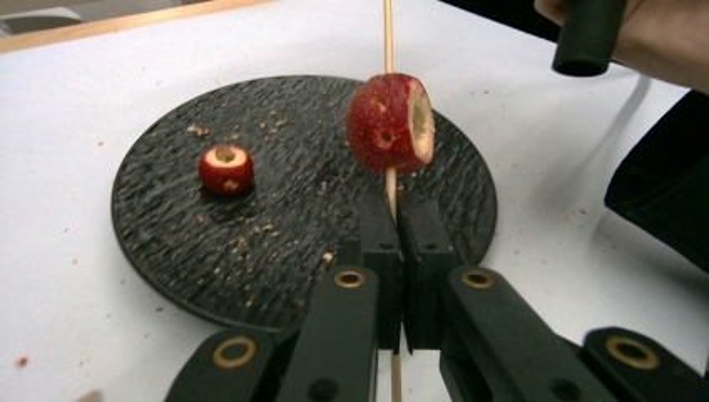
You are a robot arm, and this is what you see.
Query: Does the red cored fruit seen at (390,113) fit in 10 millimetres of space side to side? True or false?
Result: False.
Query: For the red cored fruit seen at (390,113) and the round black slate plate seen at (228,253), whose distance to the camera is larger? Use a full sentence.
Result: Ranking the red cored fruit seen at (390,113) and the round black slate plate seen at (228,253) by depth, the farther comes out as the round black slate plate.
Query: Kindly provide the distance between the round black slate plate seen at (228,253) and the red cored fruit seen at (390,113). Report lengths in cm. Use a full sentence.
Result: A straight line from the round black slate plate seen at (228,253) to the red cored fruit seen at (390,113) would be 12.1 centimetres long.
